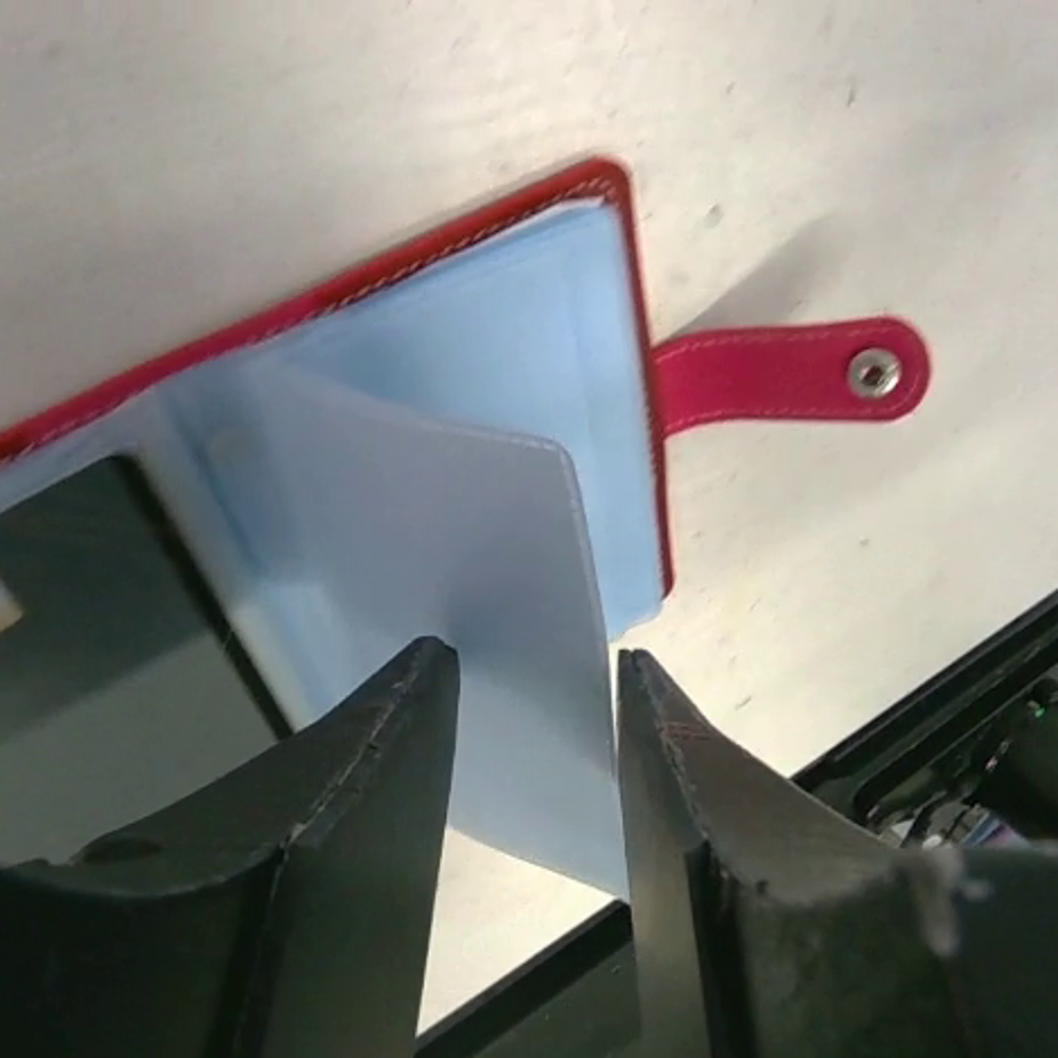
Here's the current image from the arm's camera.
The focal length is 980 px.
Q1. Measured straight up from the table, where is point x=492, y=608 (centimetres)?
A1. 4.1 cm

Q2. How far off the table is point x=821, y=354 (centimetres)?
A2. 2.3 cm

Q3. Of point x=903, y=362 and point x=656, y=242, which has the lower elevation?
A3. Point x=656, y=242

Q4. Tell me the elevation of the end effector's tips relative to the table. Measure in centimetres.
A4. 4.3 cm

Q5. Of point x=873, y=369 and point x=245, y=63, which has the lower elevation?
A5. Point x=245, y=63

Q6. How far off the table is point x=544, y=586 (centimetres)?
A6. 4.9 cm

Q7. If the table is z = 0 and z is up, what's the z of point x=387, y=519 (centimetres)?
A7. 2.4 cm

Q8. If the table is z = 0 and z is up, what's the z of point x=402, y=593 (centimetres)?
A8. 2.5 cm

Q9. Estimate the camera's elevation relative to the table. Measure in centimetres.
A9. 13.5 cm

